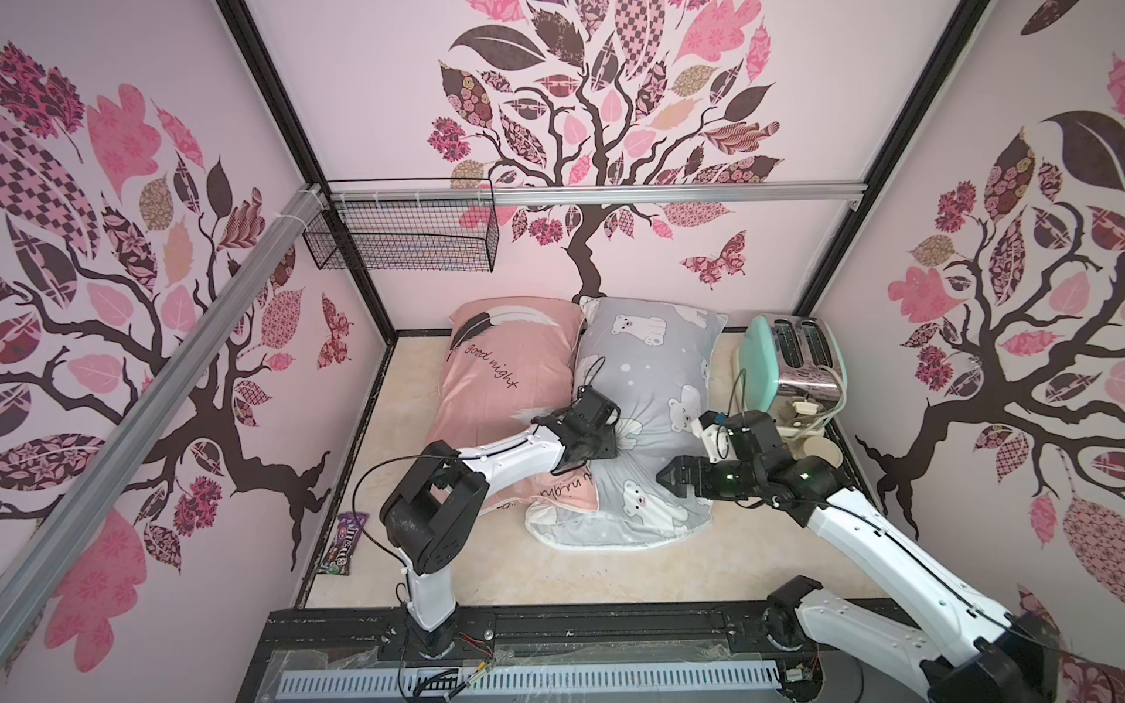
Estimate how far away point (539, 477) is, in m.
0.830
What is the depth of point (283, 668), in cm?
72.3
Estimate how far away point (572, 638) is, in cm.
75.9
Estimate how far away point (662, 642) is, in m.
0.742
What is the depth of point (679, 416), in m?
0.879
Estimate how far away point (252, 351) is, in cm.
74.6
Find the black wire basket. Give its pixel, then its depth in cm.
(441, 236), 81.9 cm
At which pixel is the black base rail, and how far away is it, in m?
(490, 635), 0.743 m
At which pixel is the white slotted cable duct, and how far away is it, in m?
(485, 678), 0.713 m
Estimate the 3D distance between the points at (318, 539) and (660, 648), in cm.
72.9
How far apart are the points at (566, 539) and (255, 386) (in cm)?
64.2
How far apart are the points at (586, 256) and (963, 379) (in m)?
0.807
